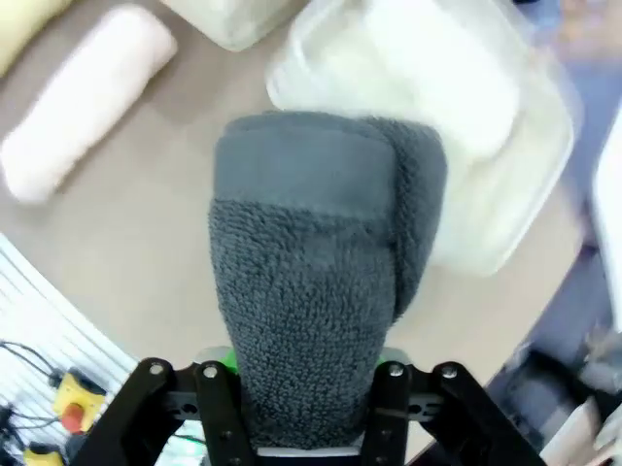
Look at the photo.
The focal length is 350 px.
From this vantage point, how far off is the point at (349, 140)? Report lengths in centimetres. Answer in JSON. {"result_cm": 8.3}
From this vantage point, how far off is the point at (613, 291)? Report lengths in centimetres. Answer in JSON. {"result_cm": 65.9}
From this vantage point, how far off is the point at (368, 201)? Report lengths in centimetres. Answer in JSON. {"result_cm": 8.4}
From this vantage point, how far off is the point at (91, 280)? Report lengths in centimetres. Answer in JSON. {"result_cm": 33.3}
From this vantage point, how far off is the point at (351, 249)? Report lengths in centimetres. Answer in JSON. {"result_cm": 8.5}
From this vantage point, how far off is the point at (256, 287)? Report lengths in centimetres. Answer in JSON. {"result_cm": 8.7}
